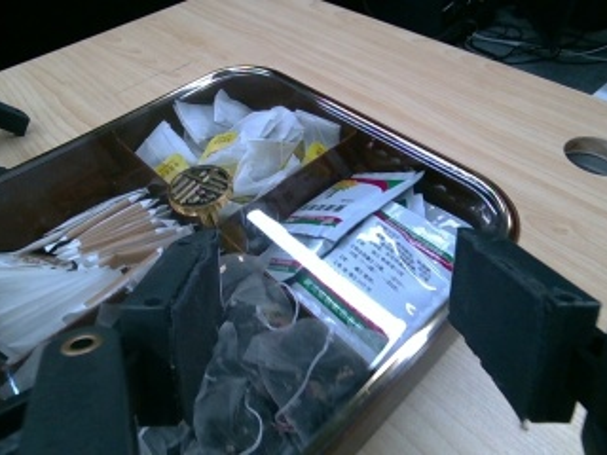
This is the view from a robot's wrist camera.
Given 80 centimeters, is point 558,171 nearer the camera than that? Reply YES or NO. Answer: YES
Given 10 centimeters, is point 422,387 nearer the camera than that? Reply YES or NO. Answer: NO
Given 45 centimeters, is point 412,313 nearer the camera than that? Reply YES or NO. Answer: YES
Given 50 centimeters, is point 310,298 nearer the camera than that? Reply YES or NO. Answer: YES
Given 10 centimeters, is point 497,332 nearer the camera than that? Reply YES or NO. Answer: YES
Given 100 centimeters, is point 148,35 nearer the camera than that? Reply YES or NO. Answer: YES
